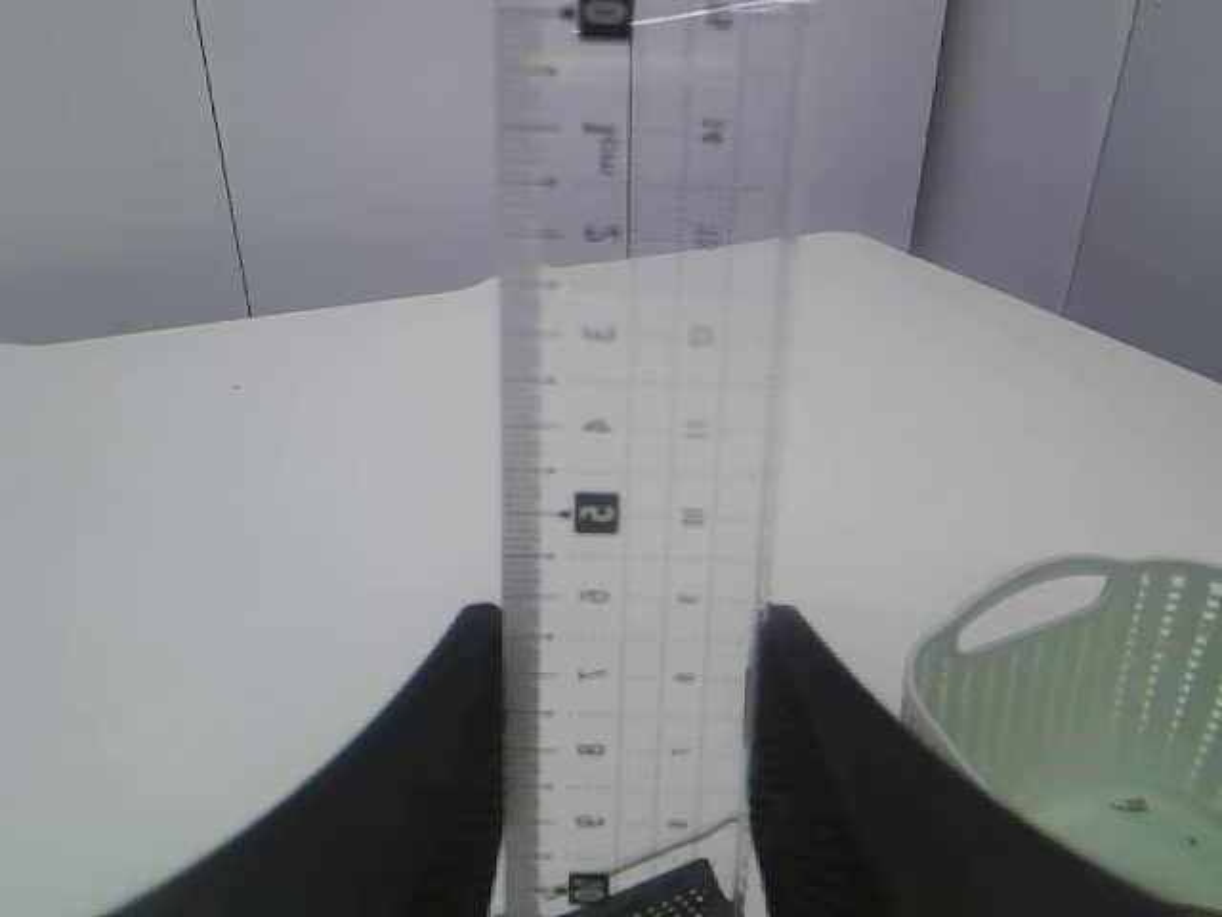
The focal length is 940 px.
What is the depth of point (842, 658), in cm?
42.1
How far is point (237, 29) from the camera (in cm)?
79.2
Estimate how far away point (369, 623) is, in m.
0.44
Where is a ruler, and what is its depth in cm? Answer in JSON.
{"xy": [646, 113], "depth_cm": 9.9}
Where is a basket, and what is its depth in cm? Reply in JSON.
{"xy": [1083, 717], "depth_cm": 34.3}
